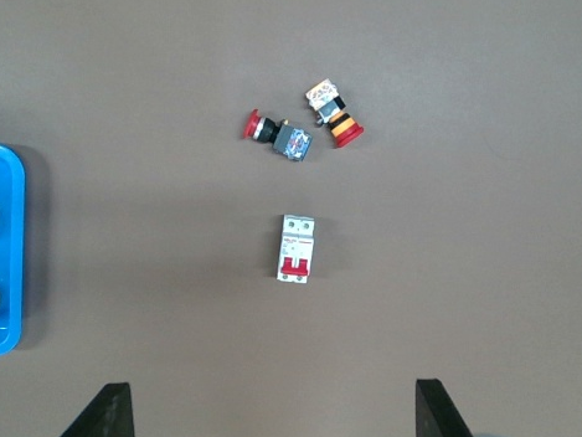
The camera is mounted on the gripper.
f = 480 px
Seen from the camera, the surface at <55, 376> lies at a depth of 64.5 cm.
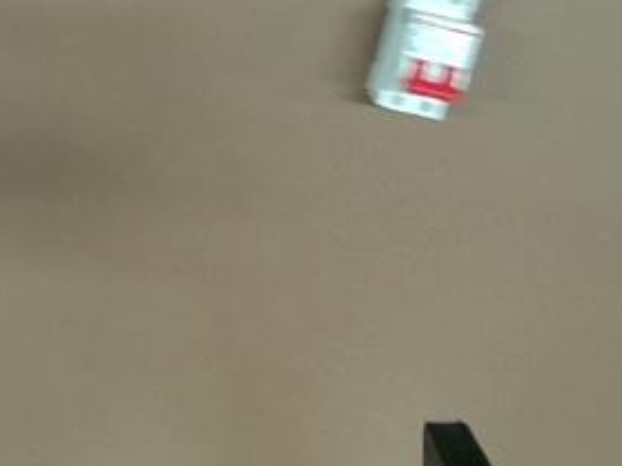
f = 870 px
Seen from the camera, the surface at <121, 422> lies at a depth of 62.4 cm.
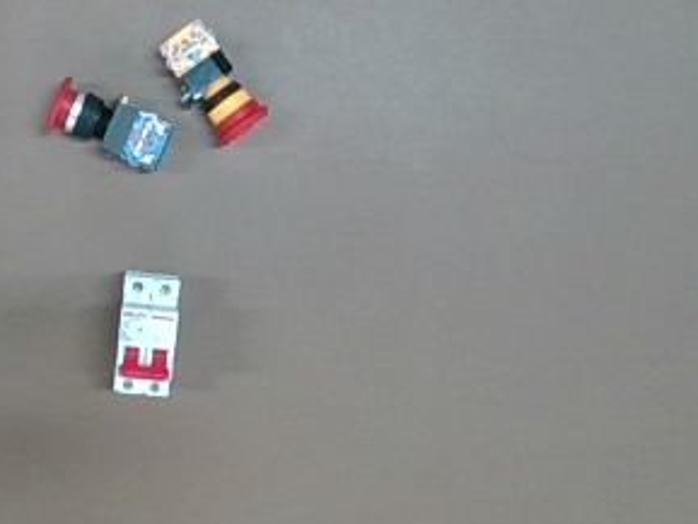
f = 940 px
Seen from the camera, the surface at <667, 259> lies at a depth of 70.3 cm.
